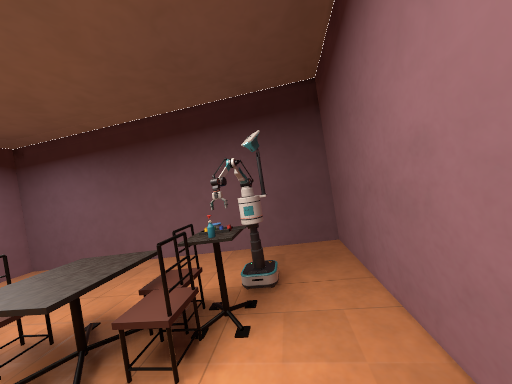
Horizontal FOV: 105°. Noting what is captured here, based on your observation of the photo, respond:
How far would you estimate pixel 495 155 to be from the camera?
2.577 ft

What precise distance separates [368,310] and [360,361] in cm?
56.3

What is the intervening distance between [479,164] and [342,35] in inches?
80.60

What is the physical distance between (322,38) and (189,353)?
3.976 meters

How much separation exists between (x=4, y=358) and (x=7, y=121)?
4.137 m

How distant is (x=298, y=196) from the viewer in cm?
394.2

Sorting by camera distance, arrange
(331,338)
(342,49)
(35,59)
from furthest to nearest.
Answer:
(35,59), (342,49), (331,338)

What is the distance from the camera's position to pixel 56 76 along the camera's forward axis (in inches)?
107.65

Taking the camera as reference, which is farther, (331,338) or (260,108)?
(260,108)

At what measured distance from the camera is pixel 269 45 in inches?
109.10

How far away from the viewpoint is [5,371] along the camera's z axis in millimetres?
1681

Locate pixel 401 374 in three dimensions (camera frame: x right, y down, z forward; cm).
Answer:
(86.1, 108.0, 116.0)

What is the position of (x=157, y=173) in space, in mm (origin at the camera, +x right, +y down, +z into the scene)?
(-2220, -417, 4418)

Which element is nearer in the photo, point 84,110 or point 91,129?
point 84,110

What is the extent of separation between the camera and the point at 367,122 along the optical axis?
186.3 cm

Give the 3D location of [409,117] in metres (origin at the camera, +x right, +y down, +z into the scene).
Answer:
(0.988, -0.480, 1.261)

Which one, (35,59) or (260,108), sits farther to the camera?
(260,108)

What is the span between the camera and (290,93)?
153.44 inches

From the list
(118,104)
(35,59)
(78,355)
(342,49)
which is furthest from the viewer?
(118,104)

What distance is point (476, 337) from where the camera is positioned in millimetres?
1008

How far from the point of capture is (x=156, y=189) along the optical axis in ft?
14.553

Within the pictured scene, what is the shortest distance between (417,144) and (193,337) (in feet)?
7.078

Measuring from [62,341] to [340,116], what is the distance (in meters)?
4.034
